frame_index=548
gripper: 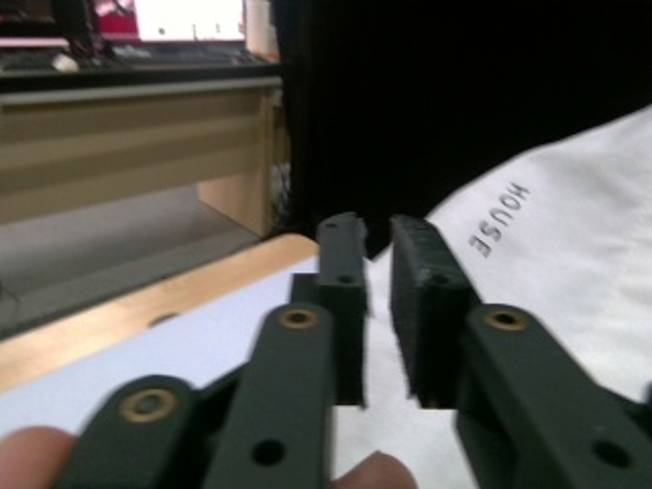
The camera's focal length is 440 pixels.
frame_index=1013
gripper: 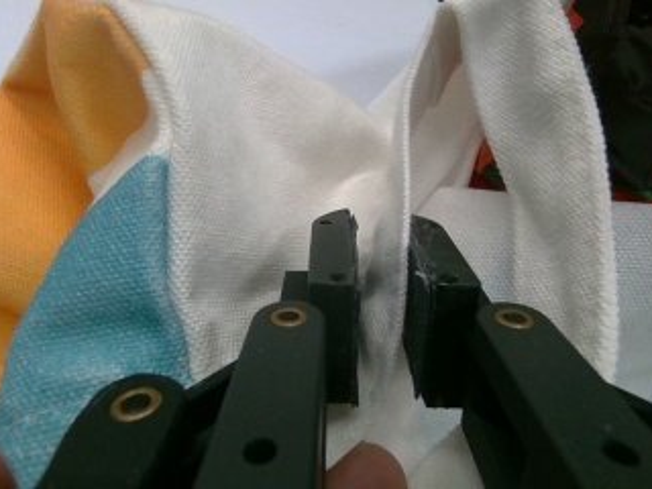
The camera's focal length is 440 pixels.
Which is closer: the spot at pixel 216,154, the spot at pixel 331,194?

The spot at pixel 216,154

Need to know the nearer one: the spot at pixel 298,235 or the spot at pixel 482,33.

The spot at pixel 482,33

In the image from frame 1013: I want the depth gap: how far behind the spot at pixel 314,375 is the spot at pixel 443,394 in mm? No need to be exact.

22 mm

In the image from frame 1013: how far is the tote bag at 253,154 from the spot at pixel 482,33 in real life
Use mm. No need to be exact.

64 mm

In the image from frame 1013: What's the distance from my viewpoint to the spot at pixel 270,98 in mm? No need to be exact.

136 mm

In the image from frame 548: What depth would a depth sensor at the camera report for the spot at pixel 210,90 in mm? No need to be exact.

1671 mm

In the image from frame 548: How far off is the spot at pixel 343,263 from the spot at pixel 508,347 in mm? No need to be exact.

36 mm

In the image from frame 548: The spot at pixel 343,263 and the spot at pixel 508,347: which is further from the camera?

The spot at pixel 343,263

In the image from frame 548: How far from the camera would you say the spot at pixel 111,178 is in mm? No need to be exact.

1528 mm

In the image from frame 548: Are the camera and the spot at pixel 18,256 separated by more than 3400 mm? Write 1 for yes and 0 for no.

0

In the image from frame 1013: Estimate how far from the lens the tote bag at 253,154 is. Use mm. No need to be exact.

123 mm

